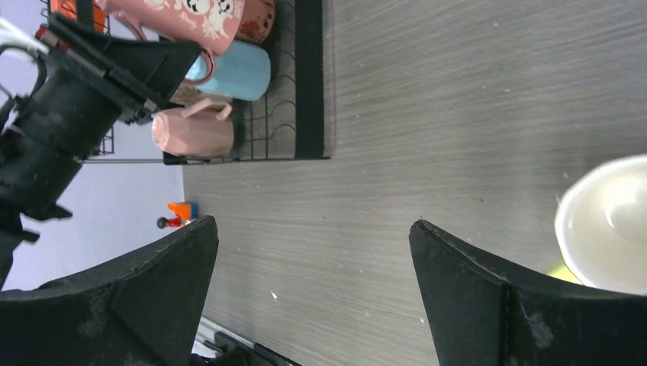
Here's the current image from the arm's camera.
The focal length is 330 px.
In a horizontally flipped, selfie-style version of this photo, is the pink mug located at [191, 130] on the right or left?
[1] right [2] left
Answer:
[1]
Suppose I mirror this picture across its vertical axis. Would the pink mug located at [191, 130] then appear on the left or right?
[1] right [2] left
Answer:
[1]
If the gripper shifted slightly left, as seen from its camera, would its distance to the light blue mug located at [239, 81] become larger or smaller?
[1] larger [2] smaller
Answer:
[2]
